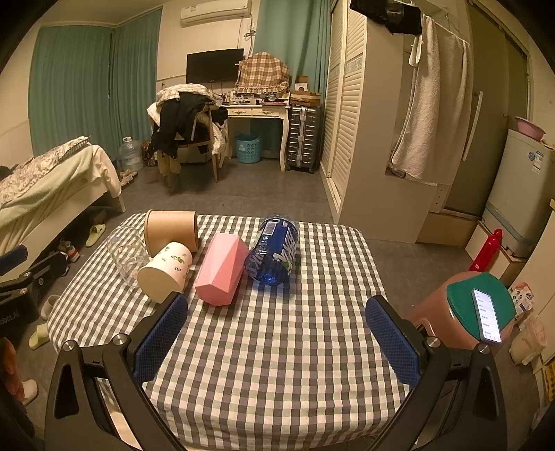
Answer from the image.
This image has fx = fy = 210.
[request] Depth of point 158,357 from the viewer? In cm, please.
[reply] about 6.9 cm
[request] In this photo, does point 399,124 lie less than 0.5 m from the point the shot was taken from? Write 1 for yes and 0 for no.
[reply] 0
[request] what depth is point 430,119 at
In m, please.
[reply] about 0.765 m
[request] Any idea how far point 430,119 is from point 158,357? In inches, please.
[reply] about 49.4 in
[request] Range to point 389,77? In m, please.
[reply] about 0.740 m
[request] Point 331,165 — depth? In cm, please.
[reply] about 179.3 cm
